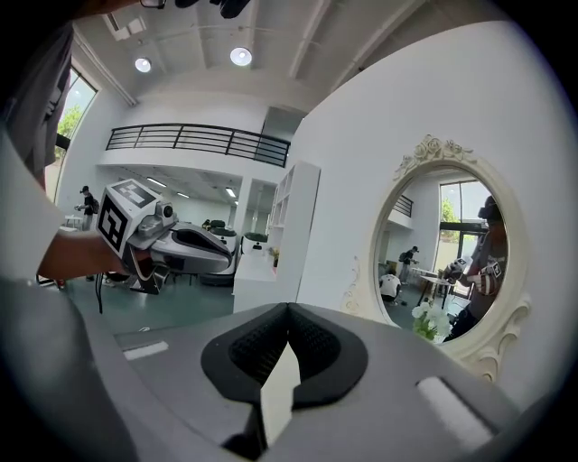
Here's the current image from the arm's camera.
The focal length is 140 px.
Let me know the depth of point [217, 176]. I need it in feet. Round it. That's 11 ft.
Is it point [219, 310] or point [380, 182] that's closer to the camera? Point [380, 182] is closer to the camera.
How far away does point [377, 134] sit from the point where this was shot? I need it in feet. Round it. The camera is 2 ft from point [377, 134].
